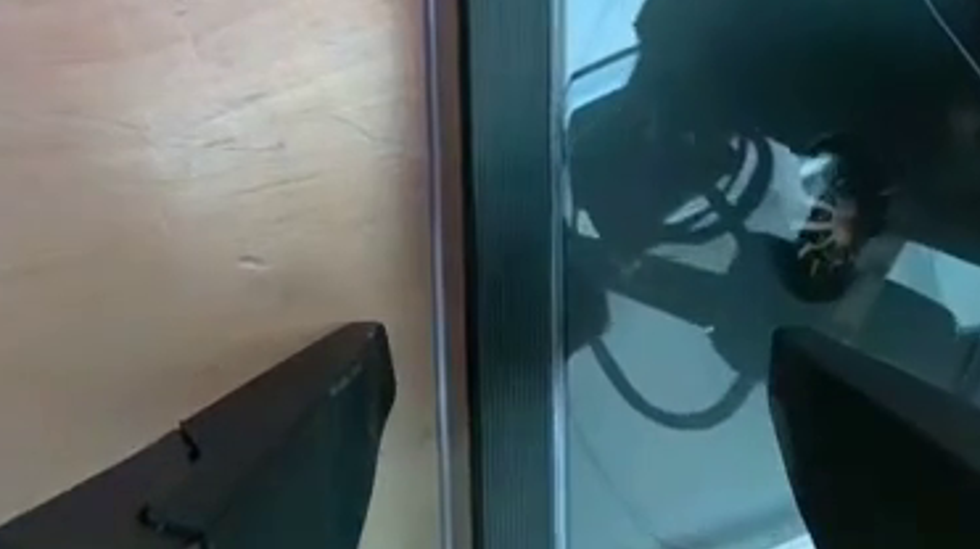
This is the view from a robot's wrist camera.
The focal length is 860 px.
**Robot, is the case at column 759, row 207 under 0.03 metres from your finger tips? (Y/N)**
N

